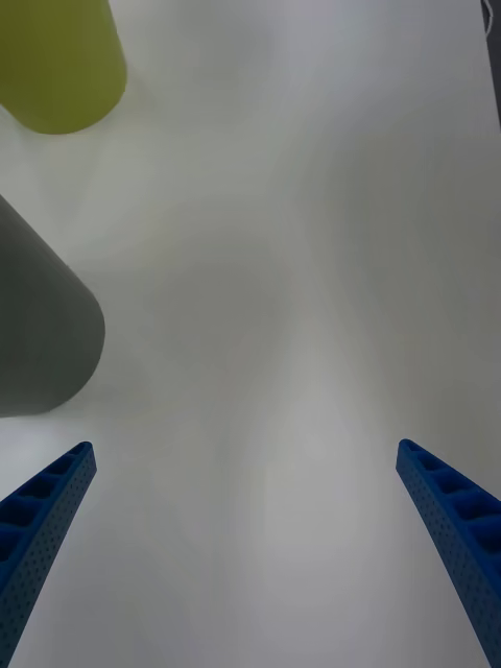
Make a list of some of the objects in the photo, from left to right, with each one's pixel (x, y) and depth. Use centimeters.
- gray cup: [52, 327], 32.1 cm
- yellow-green cup: [63, 62], 41.1 cm

